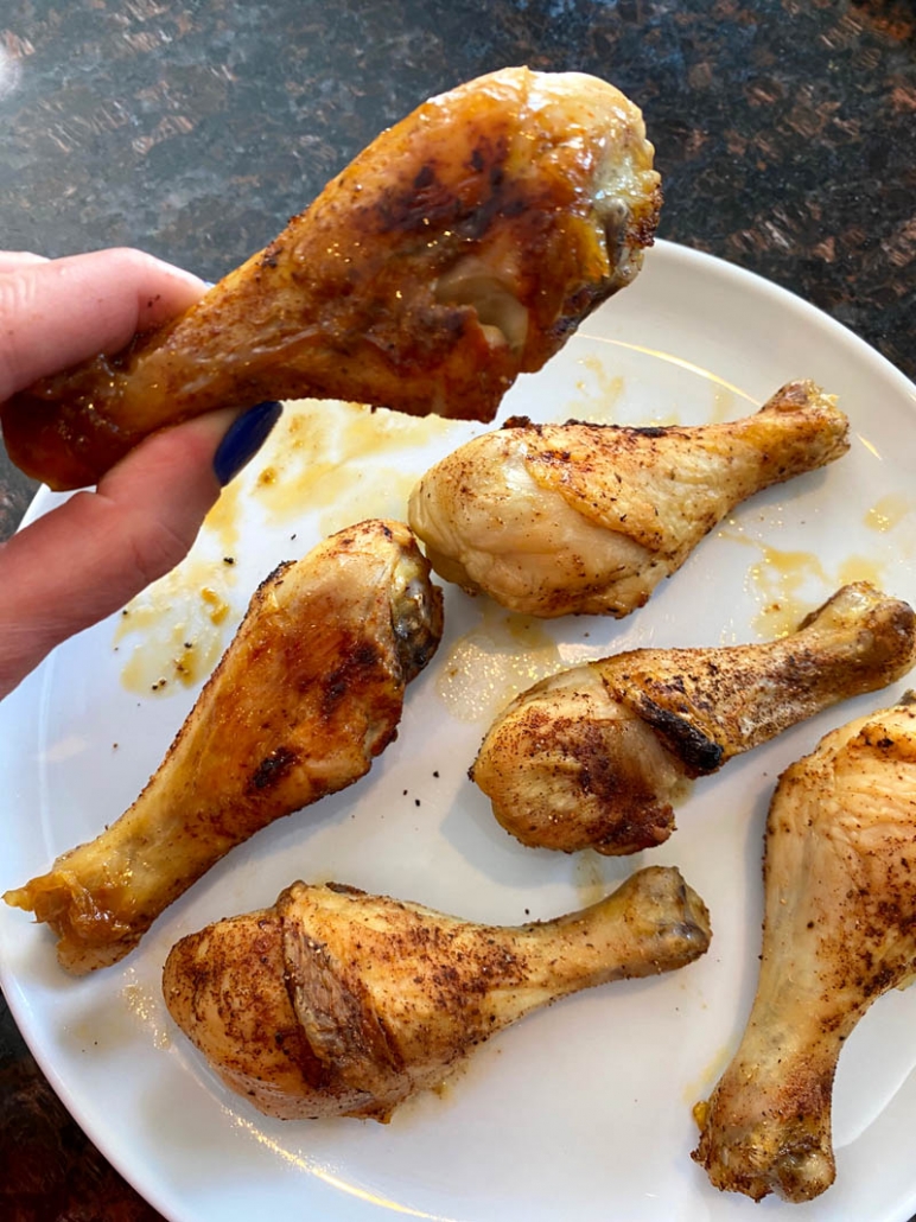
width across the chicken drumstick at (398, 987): 4.4 centimeters
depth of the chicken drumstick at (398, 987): 26.8 centimeters
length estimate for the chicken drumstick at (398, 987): 12.0 centimeters
